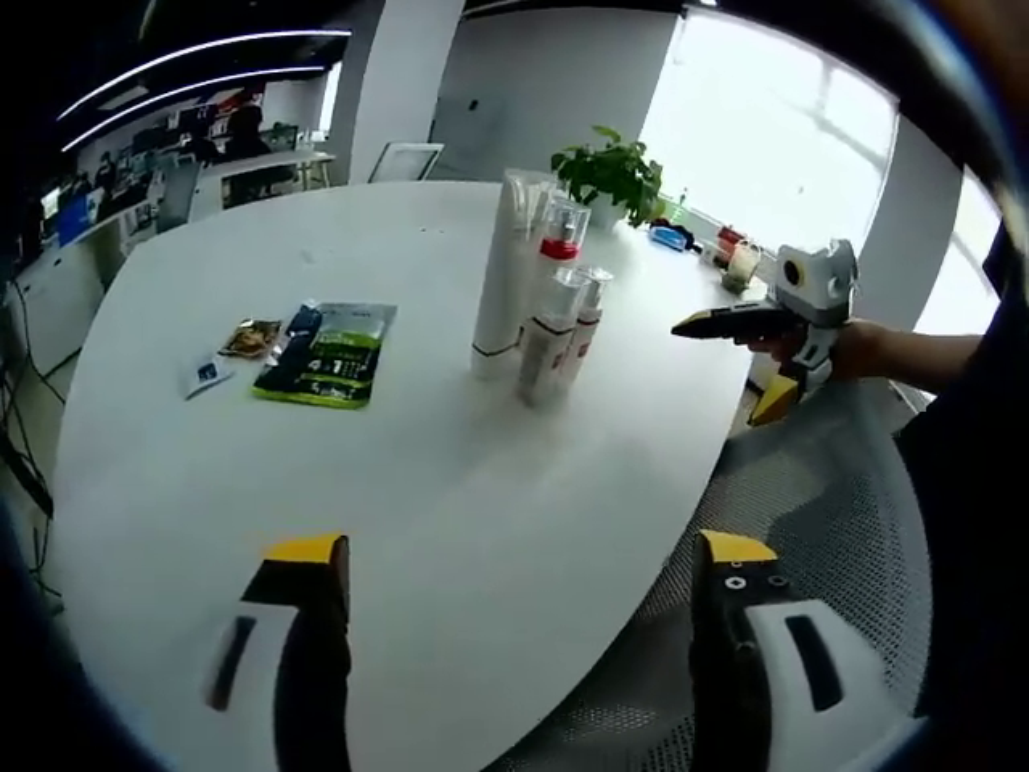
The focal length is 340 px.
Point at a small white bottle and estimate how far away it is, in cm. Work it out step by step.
Pixel: (552, 325)
Edge pixels: (524, 330), (569, 342)
Size in pixels = sqrt((569 - 524)^2 + (342 - 330)^2) = 47 px
True size: about 3.7 cm
Depth = focal length * true size / size in pixels = 340 * 3.7 / 47 = 26.8 cm
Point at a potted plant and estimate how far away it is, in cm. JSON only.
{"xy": [608, 177], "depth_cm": 85.2}
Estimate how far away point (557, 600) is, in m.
0.180
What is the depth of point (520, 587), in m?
0.183
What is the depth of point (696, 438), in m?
0.328
